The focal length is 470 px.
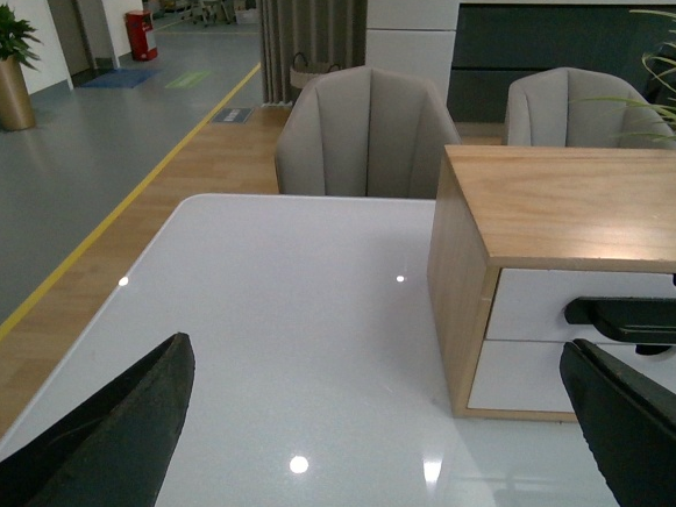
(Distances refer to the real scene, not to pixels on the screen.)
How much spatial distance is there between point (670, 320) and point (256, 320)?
463mm

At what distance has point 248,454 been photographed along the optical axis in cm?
46.3

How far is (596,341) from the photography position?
0.419 meters

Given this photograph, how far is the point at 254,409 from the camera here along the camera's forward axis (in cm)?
50.9

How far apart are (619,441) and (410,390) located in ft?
1.529

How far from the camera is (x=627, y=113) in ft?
3.580

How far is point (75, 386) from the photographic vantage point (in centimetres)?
53.0

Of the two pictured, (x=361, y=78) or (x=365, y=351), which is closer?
(x=365, y=351)

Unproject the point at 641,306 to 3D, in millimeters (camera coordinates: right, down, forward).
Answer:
(253, 44, 387)

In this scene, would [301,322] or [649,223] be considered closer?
[649,223]

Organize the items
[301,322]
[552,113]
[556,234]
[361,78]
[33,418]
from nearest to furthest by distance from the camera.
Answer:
[556,234], [33,418], [301,322], [361,78], [552,113]

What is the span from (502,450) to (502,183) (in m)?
0.277

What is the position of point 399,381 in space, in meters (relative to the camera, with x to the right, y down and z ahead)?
(0.072, 0.150, 0.543)

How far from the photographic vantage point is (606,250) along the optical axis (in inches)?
15.15

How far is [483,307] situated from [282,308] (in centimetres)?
32.7

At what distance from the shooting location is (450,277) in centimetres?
52.9

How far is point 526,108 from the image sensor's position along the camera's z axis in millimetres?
1186

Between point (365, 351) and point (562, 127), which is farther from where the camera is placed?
point (562, 127)

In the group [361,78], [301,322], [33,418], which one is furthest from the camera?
[361,78]

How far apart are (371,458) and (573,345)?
40.4cm

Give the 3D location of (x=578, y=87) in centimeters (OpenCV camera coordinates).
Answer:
(62.4, -43.0, 120.3)

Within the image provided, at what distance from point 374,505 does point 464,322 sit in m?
0.189

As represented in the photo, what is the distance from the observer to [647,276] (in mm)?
381
